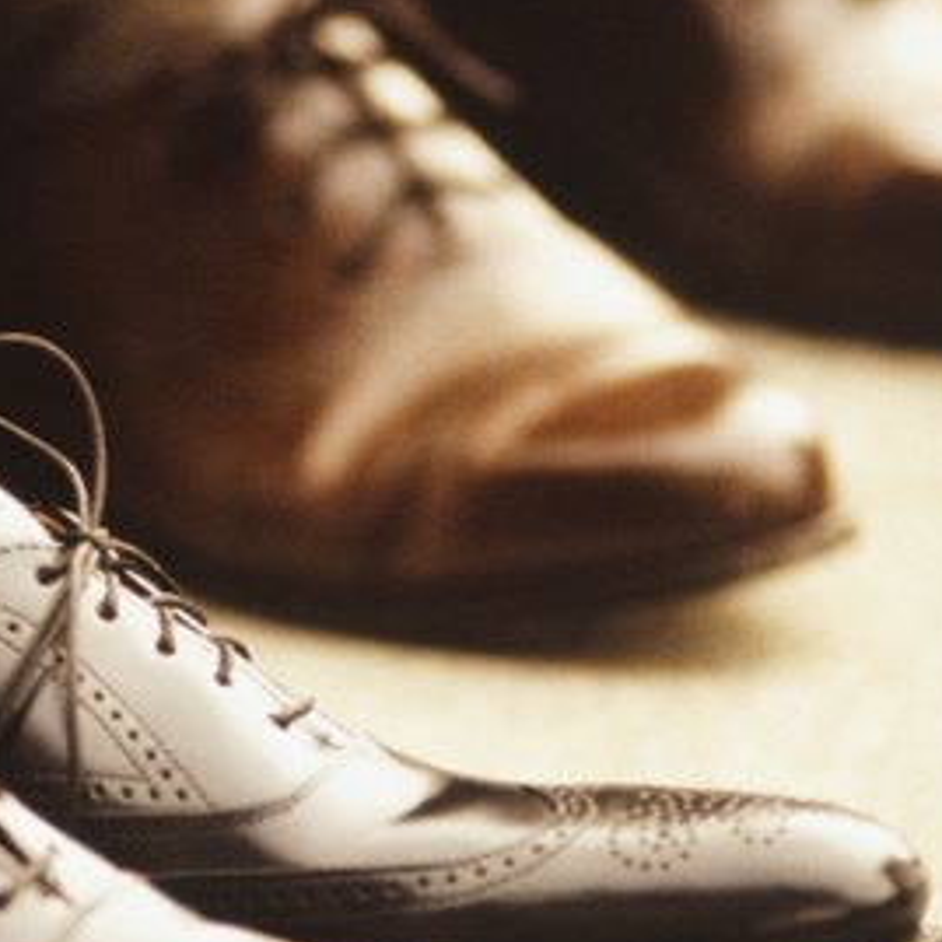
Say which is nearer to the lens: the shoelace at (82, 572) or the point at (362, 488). The shoelace at (82, 572) is in front.
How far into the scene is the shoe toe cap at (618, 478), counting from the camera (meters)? It's roughly 1.020 m from the lens.
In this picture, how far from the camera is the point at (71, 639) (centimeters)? I'd say 75.5 cm.
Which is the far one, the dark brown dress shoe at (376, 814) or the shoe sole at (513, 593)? I'd go with the shoe sole.
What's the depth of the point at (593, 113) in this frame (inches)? Roughly 51.6 in.
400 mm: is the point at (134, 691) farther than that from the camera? yes
